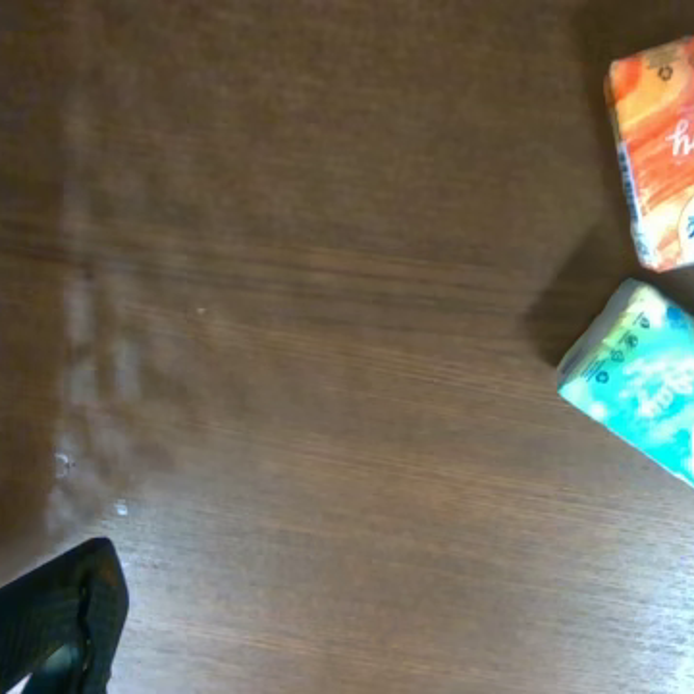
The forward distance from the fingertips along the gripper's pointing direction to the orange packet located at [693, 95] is 156 millimeters.
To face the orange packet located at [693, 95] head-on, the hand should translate 87 millimeters to the right and 57 millimeters up.
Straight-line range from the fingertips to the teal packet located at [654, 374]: 164 millimeters.
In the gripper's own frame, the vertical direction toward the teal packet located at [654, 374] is down.
